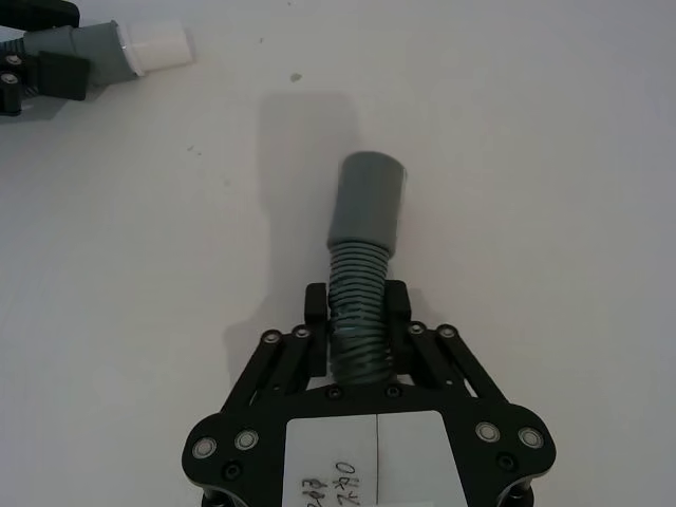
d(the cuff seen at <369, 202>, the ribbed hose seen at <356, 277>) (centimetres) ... 3.0
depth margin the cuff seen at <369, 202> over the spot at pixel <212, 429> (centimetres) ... 5.8
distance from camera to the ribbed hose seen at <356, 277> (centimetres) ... 15.8
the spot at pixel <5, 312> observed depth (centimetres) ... 15.2
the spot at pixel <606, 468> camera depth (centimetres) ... 14.2
